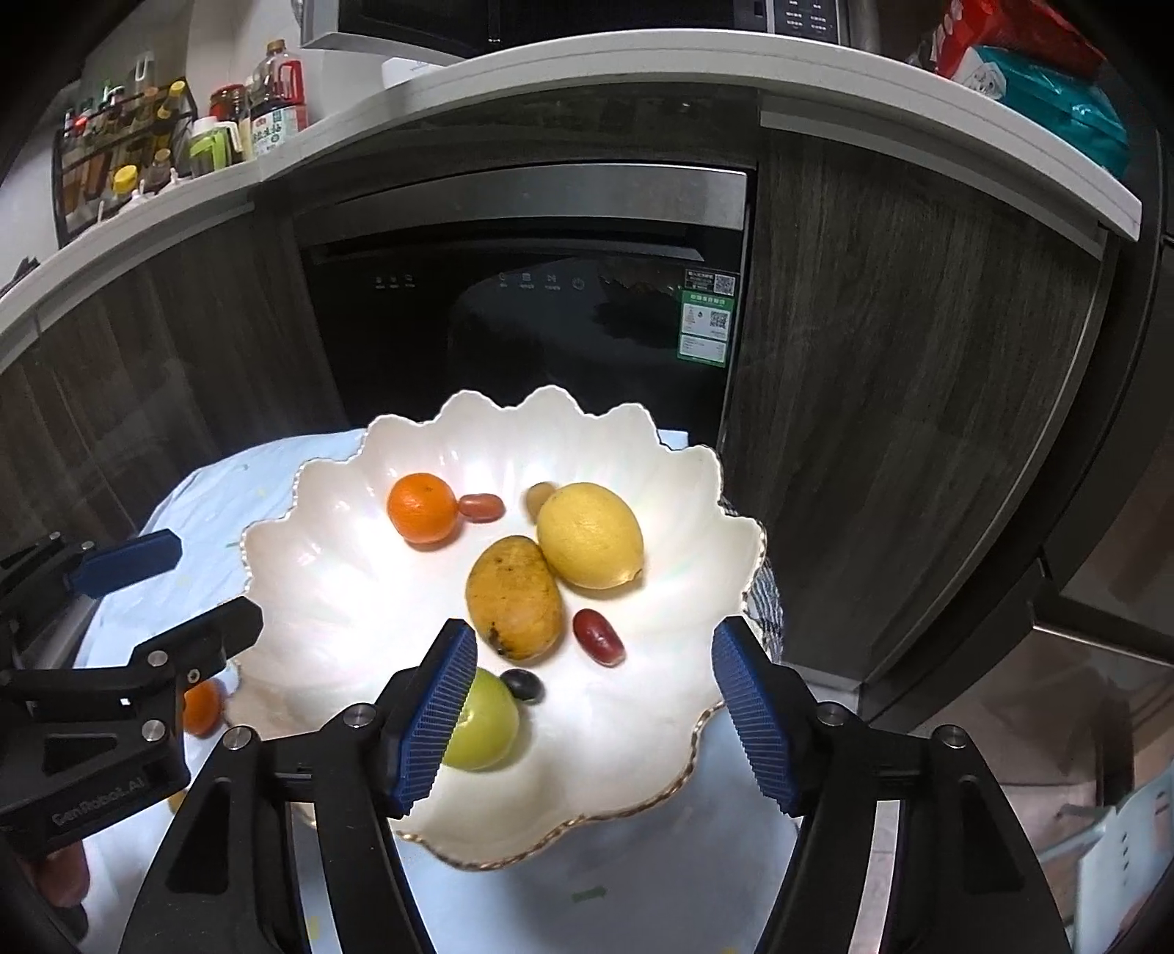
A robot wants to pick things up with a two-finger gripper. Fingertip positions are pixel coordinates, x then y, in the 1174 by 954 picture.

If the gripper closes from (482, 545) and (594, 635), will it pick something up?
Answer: Yes

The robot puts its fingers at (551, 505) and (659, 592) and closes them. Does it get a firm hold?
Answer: Yes

